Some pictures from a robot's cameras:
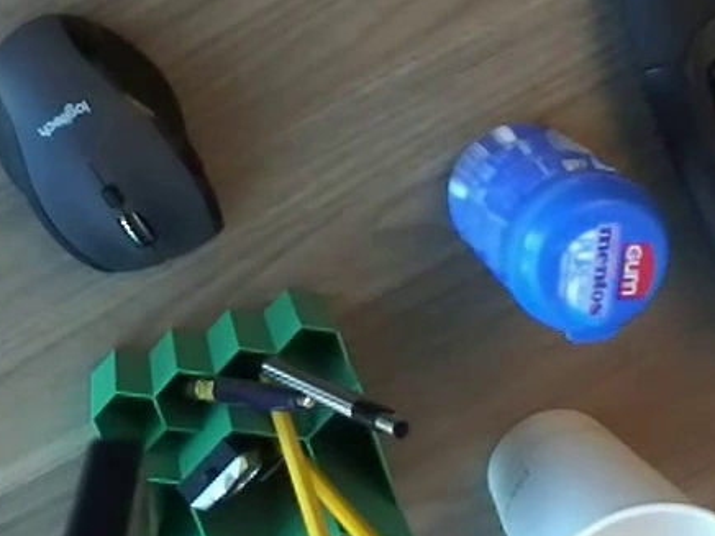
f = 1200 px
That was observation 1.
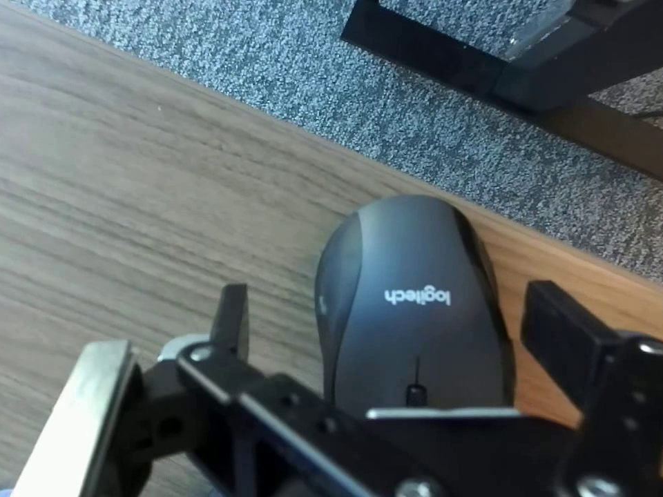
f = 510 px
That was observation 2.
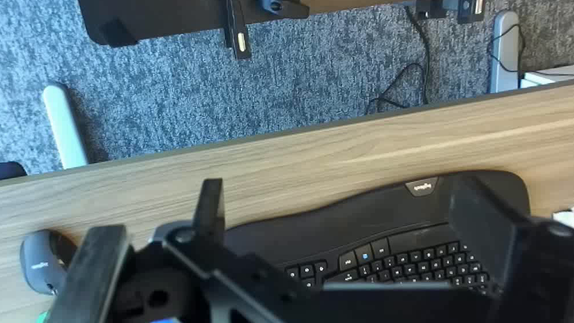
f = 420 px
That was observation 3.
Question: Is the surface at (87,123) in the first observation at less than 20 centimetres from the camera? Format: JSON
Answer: {"value": false}

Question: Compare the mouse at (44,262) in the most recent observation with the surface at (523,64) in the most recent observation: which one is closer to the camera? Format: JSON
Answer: {"value": "mouse at (44,262) in the most recent observation"}

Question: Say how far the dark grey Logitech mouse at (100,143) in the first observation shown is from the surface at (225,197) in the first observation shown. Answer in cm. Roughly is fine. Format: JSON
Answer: {"value_cm": 7}

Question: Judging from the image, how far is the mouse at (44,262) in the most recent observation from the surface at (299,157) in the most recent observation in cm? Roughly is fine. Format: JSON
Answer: {"value_cm": 34}

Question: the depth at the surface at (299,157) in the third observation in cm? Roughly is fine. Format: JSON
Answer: {"value_cm": 56}

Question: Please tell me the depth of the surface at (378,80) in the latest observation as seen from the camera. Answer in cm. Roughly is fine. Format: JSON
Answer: {"value_cm": 132}

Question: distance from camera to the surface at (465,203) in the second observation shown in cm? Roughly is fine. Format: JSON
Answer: {"value_cm": 21}

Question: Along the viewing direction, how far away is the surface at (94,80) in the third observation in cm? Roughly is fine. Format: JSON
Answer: {"value_cm": 115}

